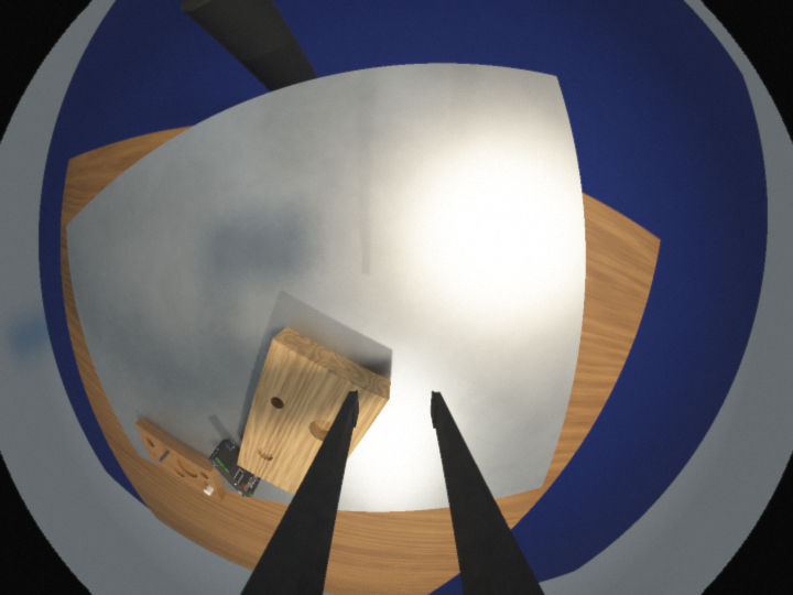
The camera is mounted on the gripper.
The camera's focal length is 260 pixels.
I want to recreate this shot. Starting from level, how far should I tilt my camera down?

77°

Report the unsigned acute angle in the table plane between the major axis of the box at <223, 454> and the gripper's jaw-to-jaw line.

67°

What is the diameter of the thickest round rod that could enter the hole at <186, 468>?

4 cm

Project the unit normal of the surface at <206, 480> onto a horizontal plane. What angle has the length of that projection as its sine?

5°

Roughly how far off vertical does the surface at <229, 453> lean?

0°

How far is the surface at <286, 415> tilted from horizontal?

0°

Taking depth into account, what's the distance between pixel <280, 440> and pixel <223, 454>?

9 cm

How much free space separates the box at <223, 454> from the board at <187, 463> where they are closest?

5 cm

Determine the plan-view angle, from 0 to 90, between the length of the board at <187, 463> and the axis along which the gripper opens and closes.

14°

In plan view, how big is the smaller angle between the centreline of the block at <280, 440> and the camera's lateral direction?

61°

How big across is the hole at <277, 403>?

1 cm

